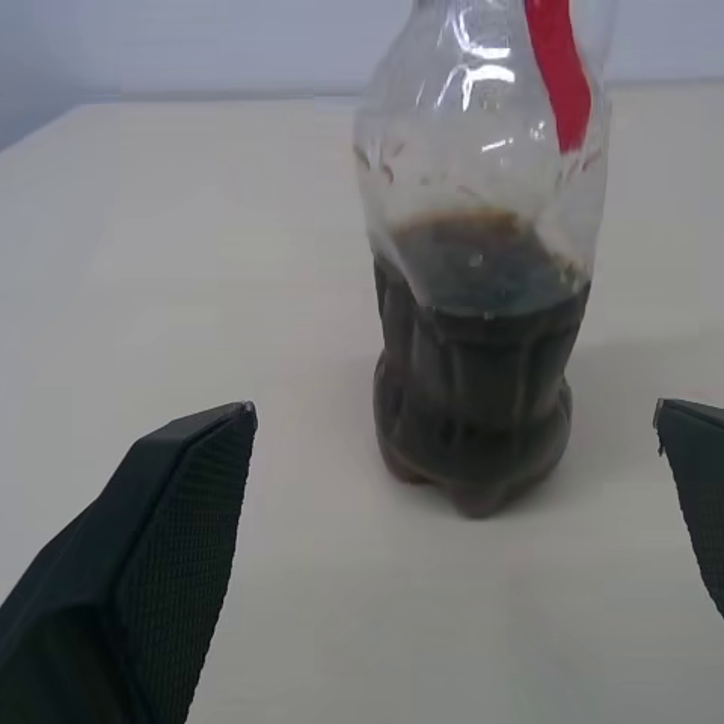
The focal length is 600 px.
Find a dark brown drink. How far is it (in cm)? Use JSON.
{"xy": [472, 395], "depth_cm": 15.2}
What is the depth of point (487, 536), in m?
0.167
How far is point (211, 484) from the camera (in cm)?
8.0
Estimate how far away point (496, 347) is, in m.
0.142
